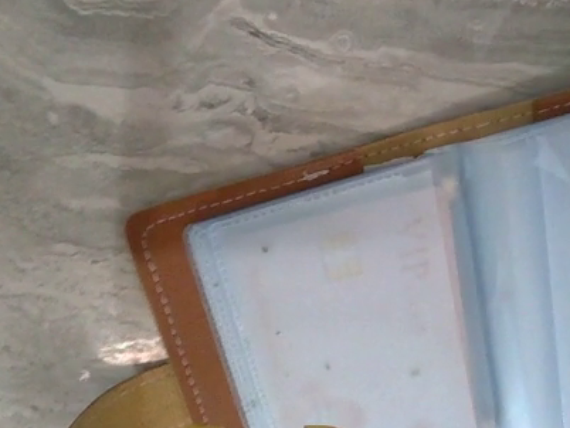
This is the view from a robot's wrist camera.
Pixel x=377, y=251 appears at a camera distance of 13 cm.
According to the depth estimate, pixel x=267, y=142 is 13 cm from the camera.
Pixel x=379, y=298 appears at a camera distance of 14 cm.
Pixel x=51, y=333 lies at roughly 13 cm from the camera.
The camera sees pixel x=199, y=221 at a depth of 13 cm.
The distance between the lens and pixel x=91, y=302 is 13 cm.
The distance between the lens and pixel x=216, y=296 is 13 cm.
